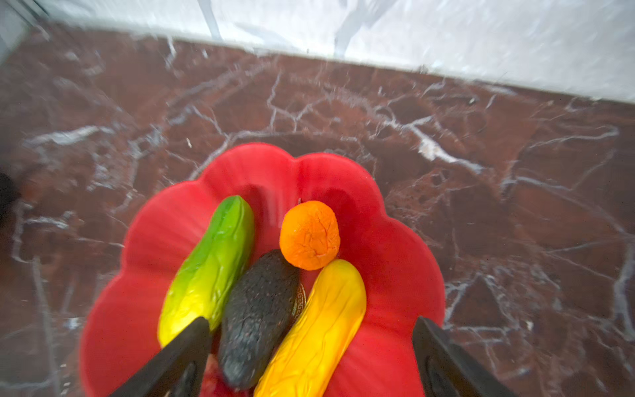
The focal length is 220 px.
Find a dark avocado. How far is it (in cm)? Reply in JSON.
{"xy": [256, 317], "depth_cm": 15.8}
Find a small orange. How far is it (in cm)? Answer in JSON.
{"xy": [309, 232], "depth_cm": 16.4}
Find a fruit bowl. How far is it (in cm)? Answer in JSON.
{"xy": [256, 171], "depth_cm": 21.0}
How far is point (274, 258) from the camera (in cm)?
18.1
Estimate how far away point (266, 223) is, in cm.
22.7
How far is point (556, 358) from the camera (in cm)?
17.4
